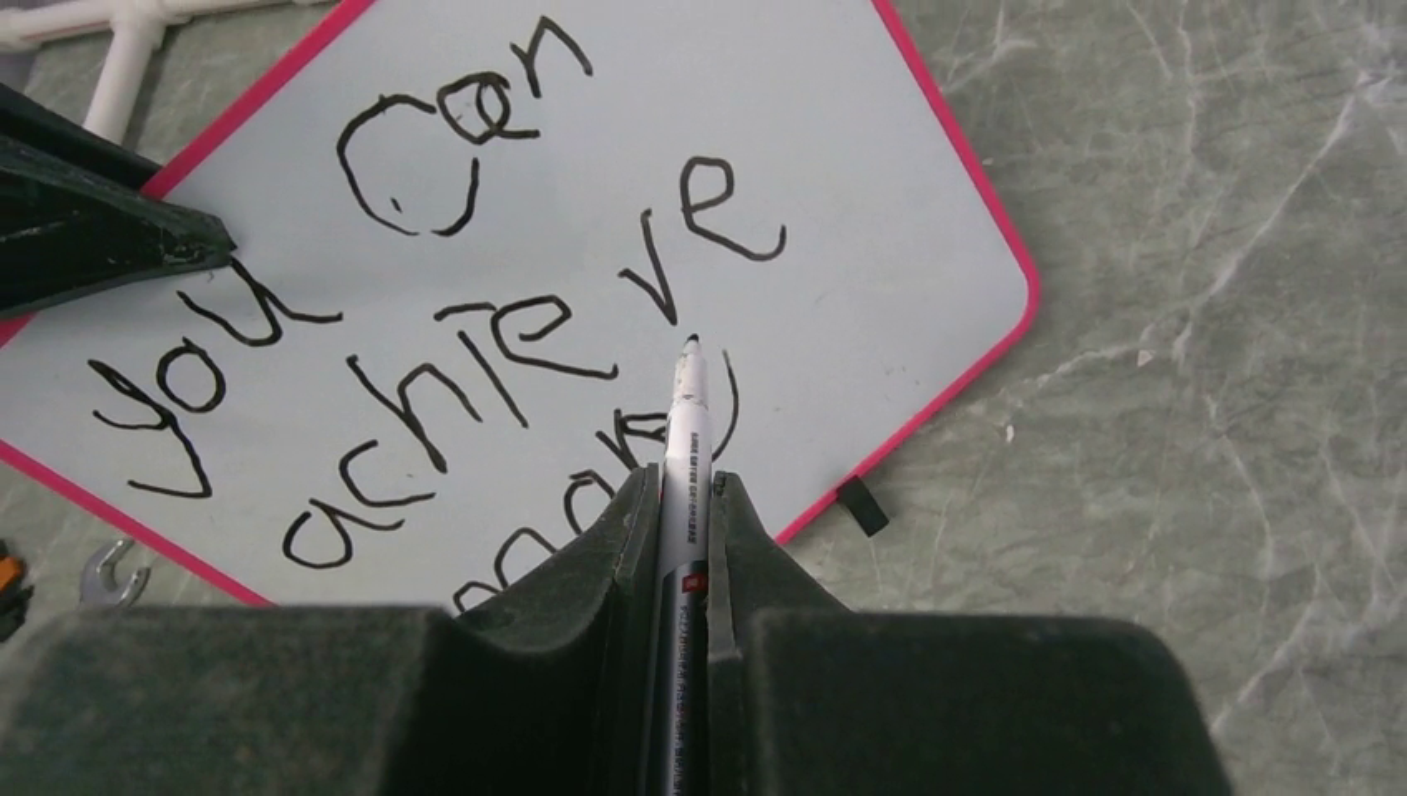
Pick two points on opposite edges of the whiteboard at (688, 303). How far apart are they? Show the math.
True size ≈ 36.5 cm
Edges: (73, 303), (1032, 303)
Size in pixels = 1032 - 73 = 959 px
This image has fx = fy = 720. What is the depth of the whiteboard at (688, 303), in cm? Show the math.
Depth = focal length * true size / size in pixels = 720 * 36.5 / 959 = 27.4 cm
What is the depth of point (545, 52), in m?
0.245
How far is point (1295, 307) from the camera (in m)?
0.339
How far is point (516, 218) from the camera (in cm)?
26.3
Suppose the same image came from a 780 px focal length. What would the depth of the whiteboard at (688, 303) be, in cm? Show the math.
Depth = focal length * true size / size in pixels = 780 * 36.5 / 959 = 29.7 cm
